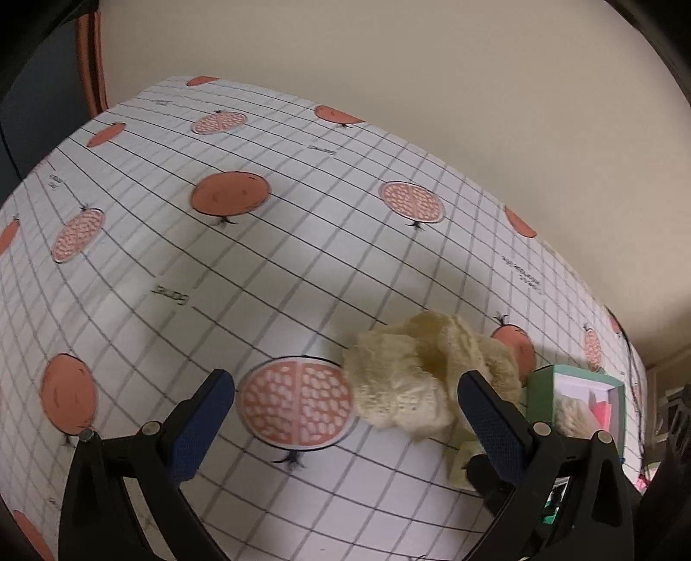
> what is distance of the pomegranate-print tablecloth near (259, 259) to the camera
18.2 cm
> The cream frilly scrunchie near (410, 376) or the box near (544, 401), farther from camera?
the box
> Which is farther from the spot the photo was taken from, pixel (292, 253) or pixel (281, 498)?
pixel (292, 253)
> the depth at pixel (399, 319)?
18.7 cm
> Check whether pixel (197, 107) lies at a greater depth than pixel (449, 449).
yes
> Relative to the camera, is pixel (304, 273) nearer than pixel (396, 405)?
no
